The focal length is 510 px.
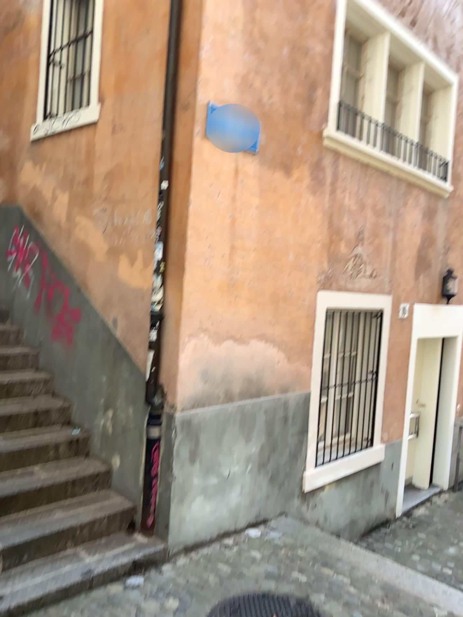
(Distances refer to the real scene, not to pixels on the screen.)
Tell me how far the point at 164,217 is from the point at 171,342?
848 millimetres

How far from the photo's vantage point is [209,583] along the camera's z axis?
10.2 ft

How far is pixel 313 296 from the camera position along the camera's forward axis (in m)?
4.36

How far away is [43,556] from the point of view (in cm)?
304

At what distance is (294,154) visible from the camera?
4.03 metres

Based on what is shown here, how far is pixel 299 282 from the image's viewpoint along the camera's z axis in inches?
165

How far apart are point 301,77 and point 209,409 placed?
8.71 ft

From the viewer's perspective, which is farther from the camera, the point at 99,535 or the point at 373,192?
the point at 373,192

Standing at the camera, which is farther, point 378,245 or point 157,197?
point 378,245

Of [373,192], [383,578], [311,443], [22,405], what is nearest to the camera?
[383,578]

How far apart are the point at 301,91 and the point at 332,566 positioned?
3.50m

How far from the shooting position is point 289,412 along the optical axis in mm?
4234

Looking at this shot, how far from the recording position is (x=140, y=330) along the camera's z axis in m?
3.60

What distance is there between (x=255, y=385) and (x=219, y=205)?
4.60ft

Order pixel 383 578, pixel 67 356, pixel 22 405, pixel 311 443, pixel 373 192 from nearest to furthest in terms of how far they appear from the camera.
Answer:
pixel 383 578
pixel 22 405
pixel 67 356
pixel 311 443
pixel 373 192

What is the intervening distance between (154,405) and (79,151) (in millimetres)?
2184

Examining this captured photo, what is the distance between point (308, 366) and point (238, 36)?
8.50ft

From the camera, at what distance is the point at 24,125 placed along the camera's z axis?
4.82 m

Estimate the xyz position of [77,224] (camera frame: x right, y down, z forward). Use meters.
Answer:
(-1.27, -0.67, 4.19)

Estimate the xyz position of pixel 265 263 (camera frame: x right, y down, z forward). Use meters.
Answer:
(0.25, -0.33, 3.89)

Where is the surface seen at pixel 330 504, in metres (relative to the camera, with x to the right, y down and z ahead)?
(0.93, 1.88, 4.89)

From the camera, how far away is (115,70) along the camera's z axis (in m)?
3.89

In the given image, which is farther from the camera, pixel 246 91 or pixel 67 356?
pixel 67 356
